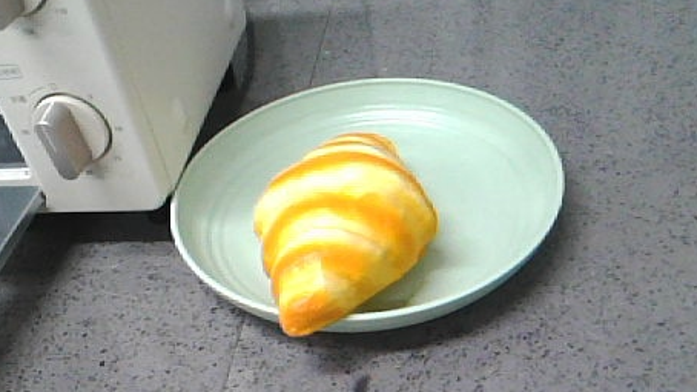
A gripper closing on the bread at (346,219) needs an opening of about 77 mm.
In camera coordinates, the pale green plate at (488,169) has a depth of 406 mm.
